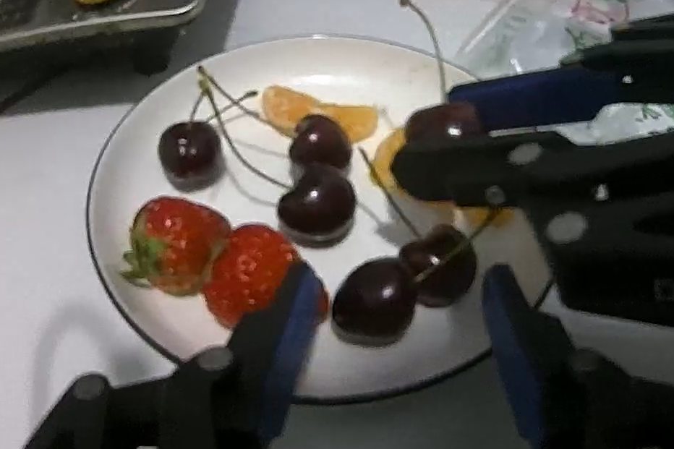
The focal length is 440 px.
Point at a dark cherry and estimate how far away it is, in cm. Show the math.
Pixel: (372, 310)
Endpoints: (333, 301), (416, 301)
Size in the image = 416 - 333 = 83 px
Physical size ≈ 2.5 cm
Distance = focal length * physical size / size in the image = 440 * 2.5 / 83 = 13.3 cm
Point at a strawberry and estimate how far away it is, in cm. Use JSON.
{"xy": [176, 235], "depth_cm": 12.5}
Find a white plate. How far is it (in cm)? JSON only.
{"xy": [397, 78], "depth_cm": 22.7}
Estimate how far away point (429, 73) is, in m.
0.222
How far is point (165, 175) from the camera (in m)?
0.167
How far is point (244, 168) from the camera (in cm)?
18.7
